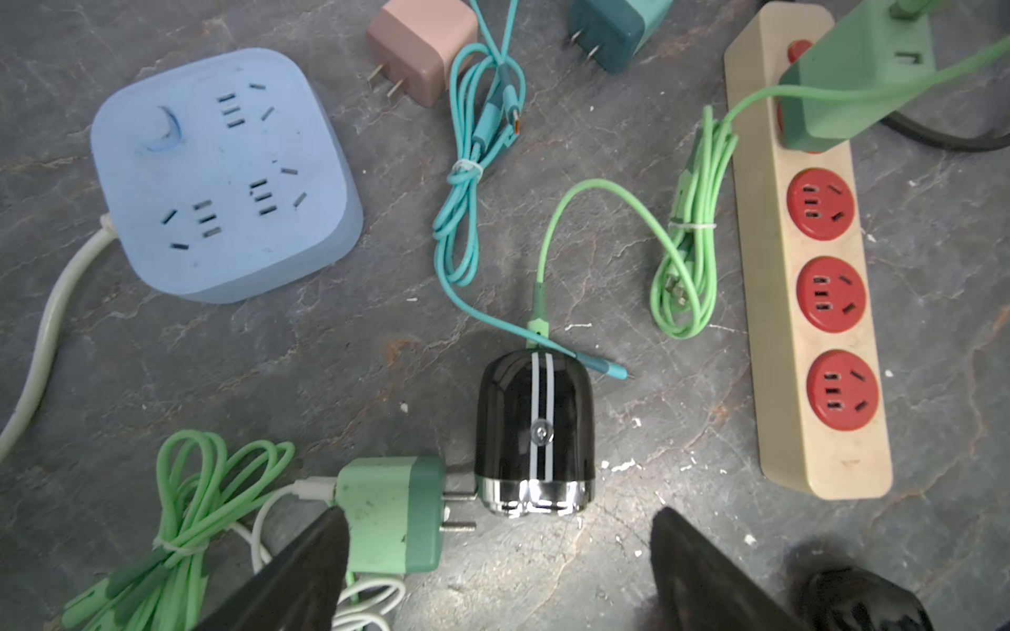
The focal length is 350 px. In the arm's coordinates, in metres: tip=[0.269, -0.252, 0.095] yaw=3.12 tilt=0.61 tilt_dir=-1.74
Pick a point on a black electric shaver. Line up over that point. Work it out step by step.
Black electric shaver: at (534, 430)
Spot straight below the gripper: (487, 461)
Gap right in the picture ≈ 0.021 m
Gap up in the picture ≈ 0.012 m
Picture right, in the arm's axes = (cos(yaw), sin(yaw)) = (cos(3.12), sin(3.12)) = (-1.000, 0.022)
Picture up, in the arm's axes = (-sin(yaw), cos(yaw)) = (-0.022, -1.000)
Move = gap right · picture right + gap up · picture up = 0.021 · (-1.000, 0.022) + 0.012 · (-0.022, -1.000) = (-0.021, -0.012) m
Goal = tip + move = (0.269, -0.252) + (-0.021, -0.012) = (0.248, -0.264) m
Length of the move = √((-0.021)² + (-0.012)²) = 0.024 m
Already lined up (within 0.02 m)? 0.024 ≥ 0.02, so no
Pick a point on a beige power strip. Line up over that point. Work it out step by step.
Beige power strip: at (772, 339)
Spot straight below the gripper: (487, 461)
Gap right in the picture ≈ 0.154 m
Gap up in the picture ≈ 0.051 m
Picture right, in the arm's axes = (cos(yaw), sin(yaw)) = (cos(3.12), sin(3.12)) = (-1.000, 0.022)
Picture up, in the arm's axes = (-sin(yaw), cos(yaw)) = (-0.022, -1.000)
Move = gap right · picture right + gap up · picture up = 0.154 · (-1.000, 0.022) + 0.051 · (-0.022, -1.000) = (-0.155, -0.048) m
Goal = tip + move = (0.269, -0.252) + (-0.155, -0.048) = (0.114, -0.300) m
Length of the move = √((-0.155)² + (-0.048)²) = 0.162 m
Already lined up (within 0.02 m)? 0.162 ≥ 0.02, so no
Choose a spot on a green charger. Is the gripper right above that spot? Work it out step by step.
Green charger: at (852, 82)
Spot straight below the gripper: (487, 461)
Gap right in the picture ≈ 0.154 m
Gap up in the picture ≈ 0.150 m
Picture right, in the arm's axes = (cos(yaw), sin(yaw)) = (cos(3.12), sin(3.12)) = (-1.000, 0.022)
Picture up, in the arm's axes = (-sin(yaw), cos(yaw)) = (-0.022, -1.000)
Move = gap right · picture right + gap up · picture up = 0.154 · (-1.000, 0.022) + 0.150 · (-0.022, -1.000) = (-0.157, -0.147) m
Goal = tip + move = (0.269, -0.252) + (-0.157, -0.147) = (0.112, -0.399) m
Length of the move = √((-0.157)² + (-0.147)²) = 0.215 m
Lined up (within 0.02 m)? 0.215 ≥ 0.02, so no
